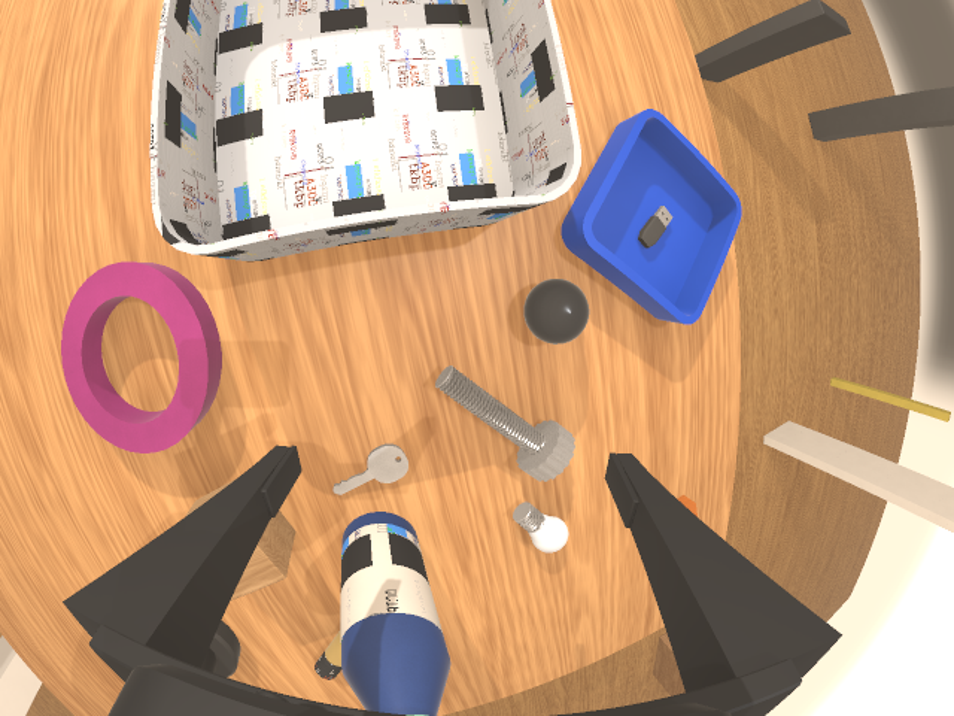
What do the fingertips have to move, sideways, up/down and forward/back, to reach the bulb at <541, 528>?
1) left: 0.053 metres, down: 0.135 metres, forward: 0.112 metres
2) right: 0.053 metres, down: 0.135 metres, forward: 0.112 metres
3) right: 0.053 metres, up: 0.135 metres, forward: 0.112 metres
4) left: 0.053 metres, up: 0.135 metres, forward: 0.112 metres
2)
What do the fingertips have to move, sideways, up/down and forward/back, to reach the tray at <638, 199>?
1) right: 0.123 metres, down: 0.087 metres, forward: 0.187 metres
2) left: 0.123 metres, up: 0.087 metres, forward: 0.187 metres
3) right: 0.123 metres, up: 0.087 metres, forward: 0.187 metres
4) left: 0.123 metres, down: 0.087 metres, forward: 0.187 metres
3)
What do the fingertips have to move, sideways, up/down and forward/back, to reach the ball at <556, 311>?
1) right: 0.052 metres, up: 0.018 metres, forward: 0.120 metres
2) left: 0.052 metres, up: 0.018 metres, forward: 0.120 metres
1)
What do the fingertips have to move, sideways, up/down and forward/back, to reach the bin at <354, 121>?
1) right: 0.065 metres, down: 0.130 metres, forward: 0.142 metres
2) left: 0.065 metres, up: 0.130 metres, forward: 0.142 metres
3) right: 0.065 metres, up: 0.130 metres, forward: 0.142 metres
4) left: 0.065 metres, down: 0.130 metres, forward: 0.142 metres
2)
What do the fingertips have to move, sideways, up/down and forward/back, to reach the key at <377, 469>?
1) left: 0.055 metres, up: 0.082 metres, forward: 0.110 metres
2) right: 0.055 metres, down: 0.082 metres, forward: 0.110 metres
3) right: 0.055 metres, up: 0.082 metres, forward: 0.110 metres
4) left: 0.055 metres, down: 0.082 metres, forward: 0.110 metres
4)
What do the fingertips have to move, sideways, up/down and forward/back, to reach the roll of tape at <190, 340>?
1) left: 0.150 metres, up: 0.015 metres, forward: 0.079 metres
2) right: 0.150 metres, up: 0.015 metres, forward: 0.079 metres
1)
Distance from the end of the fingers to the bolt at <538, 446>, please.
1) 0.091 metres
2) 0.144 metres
2)
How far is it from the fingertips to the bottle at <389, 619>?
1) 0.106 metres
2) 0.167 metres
1)
